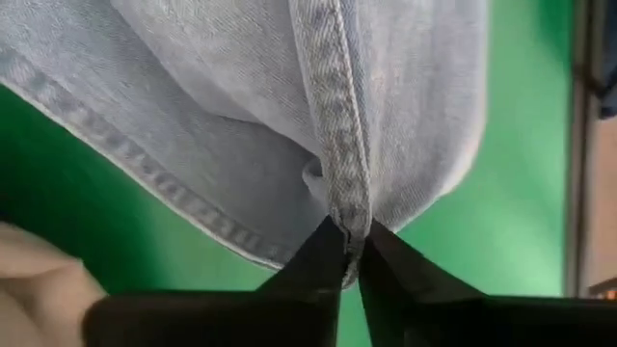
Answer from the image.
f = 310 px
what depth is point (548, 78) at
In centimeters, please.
~18.4 centimetres
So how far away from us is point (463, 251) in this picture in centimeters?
~20.5 centimetres
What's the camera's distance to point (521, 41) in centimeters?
~17.4 centimetres
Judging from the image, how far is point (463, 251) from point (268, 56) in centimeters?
~17.6 centimetres
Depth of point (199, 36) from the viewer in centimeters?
~10.3 centimetres
